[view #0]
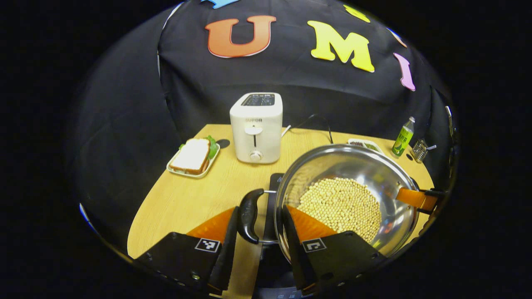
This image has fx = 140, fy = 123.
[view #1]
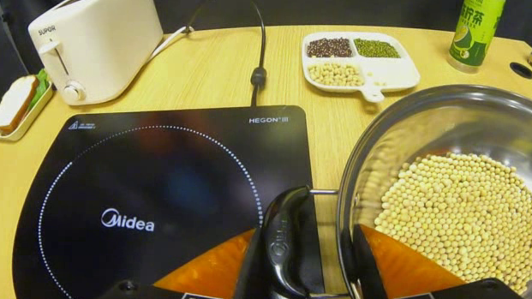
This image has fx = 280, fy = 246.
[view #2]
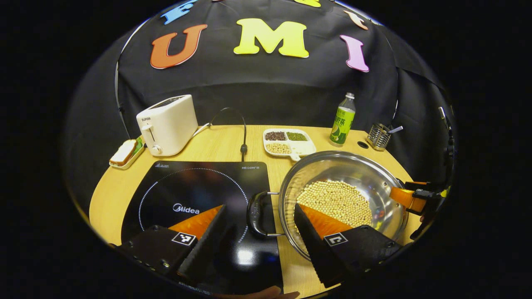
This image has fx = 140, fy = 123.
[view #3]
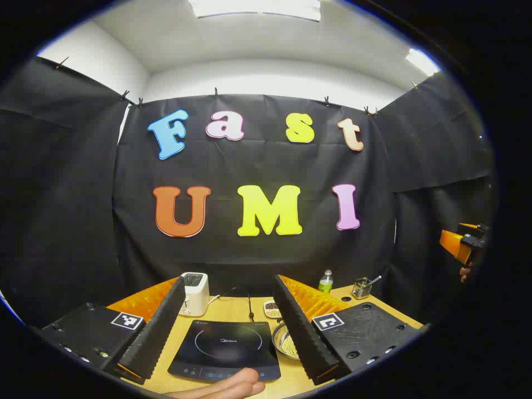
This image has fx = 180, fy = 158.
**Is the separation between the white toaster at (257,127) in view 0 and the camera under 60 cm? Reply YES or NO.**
YES

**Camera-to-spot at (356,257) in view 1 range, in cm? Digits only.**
12.3

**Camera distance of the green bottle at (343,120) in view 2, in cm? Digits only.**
35.2

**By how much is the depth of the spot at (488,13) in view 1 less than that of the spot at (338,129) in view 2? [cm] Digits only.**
14.9

